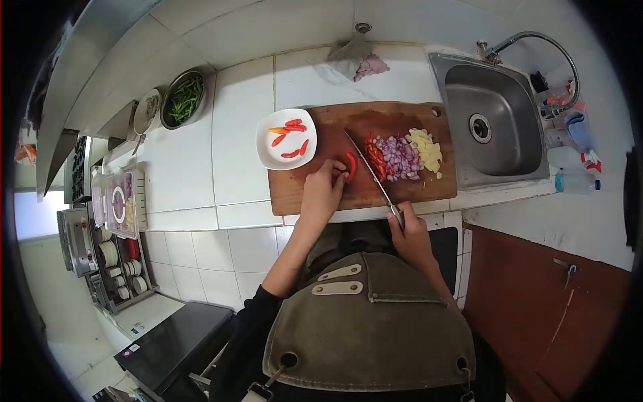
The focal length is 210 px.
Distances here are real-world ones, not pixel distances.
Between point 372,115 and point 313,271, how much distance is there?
1.144 ft

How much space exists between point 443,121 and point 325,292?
17.04 inches

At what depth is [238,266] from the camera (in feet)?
4.66

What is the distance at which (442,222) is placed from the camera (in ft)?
4.25

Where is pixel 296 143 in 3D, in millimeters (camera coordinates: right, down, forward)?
(-60, -113, 405)

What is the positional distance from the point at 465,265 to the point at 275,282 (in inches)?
62.14

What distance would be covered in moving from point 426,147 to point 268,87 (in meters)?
0.40

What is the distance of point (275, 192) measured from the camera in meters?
0.43

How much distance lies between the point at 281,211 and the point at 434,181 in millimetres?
338

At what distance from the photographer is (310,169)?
0.42 m

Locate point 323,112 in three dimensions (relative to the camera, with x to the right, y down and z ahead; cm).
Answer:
(-0.5, -18.4, 41.0)

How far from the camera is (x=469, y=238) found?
1.27 metres

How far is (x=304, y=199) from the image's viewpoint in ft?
1.19

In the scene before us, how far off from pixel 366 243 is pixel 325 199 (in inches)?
5.53

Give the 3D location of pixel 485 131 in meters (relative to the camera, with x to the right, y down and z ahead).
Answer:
(0.570, -0.244, 0.542)

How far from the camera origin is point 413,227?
0.33 metres

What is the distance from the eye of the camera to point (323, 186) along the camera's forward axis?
34.6cm

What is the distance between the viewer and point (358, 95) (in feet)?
1.42
